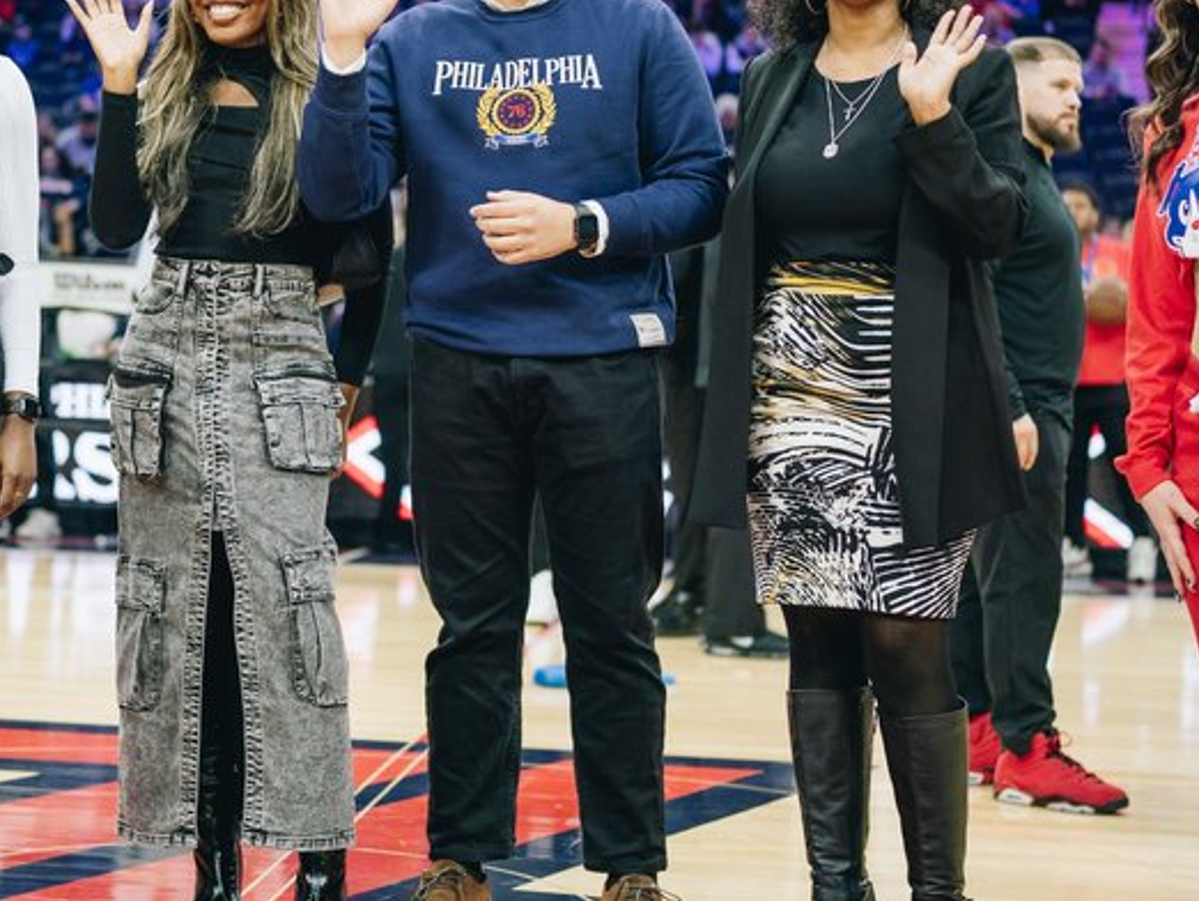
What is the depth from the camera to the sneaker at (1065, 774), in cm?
523.4
